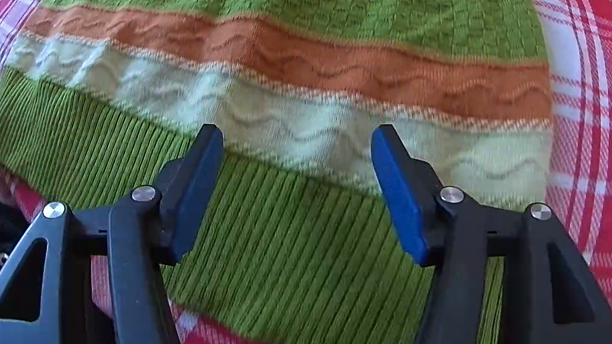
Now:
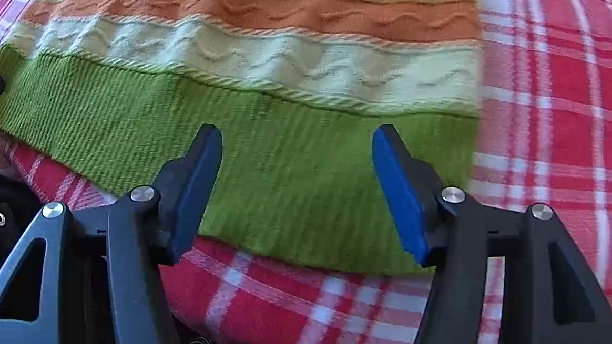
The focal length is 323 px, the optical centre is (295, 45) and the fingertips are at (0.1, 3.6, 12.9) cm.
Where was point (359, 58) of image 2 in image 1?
[426, 139]
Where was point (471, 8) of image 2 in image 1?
[545, 77]
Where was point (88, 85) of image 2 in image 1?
[94, 130]
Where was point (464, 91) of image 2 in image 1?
[533, 185]
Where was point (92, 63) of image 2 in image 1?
[99, 103]
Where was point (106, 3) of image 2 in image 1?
[115, 27]
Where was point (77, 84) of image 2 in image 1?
[81, 126]
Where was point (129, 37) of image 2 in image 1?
[142, 77]
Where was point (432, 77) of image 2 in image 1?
[502, 168]
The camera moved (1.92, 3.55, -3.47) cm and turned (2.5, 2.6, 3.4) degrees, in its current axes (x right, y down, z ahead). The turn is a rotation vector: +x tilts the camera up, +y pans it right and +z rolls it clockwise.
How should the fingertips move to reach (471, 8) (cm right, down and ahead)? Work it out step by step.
Match in image 1: (545, 77)
Lens distortion: too large to triangulate
Estimated depth ≈ 16.6 cm
Right of the camera ≈ 10.2 cm
Down from the camera ≈ -2.1 cm
Offset = (right, down, depth) - fingertips = (10.2, -2.1, 16.6) - (0.1, 3.6, 12.9) = (10.1, -5.7, 3.7) cm
Would closing now pinch that exact spot? no
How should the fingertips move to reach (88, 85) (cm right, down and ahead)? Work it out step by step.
Match in image 1: (94, 130)
Lens distortion: too large to triangulate
Estimated depth ≈ 18.0 cm
Right of the camera ≈ -13.7 cm
Down from the camera ≈ 2.6 cm
Offset = (right, down, depth) - fingertips = (-13.7, 2.6, 18.0) - (0.1, 3.6, 12.9) = (-13.8, -1.0, 5.1) cm
Would closing now pinch that exact spot? no
